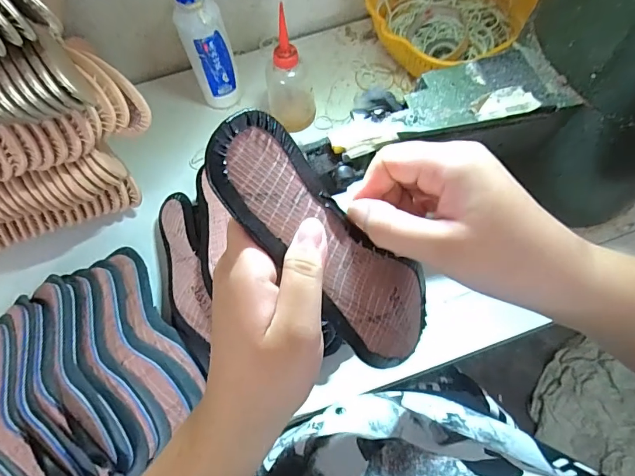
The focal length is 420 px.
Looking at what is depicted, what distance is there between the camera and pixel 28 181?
433 mm

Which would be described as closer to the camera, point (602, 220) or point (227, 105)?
point (602, 220)

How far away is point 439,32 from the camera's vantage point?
0.572 meters

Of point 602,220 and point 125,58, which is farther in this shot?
point 125,58

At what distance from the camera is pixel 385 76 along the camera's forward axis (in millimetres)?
620

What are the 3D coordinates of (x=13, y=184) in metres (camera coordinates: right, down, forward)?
(-0.304, -0.054, 0.424)

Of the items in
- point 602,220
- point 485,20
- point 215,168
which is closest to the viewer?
point 215,168

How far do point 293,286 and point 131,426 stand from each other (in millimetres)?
322

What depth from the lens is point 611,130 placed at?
0.377 m

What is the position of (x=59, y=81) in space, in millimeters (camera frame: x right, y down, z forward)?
(-212, -129, 350)

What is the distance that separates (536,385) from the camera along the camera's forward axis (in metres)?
1.160

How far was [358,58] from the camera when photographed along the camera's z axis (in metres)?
0.633

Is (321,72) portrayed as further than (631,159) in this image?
Yes

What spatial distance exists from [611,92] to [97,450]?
56.1 cm

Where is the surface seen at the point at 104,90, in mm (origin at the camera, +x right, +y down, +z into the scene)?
(-208, -144, 414)

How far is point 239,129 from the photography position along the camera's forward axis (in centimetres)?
20.2

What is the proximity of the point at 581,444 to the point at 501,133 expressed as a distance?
3.531 ft

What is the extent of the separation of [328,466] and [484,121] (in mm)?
305

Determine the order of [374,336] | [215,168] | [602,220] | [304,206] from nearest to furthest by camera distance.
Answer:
[215,168], [304,206], [374,336], [602,220]

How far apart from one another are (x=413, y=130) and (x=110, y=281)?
1.238 ft

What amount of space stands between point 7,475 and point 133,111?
369 mm

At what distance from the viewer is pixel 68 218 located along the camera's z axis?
51.0 centimetres

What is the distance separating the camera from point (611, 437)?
3.568ft
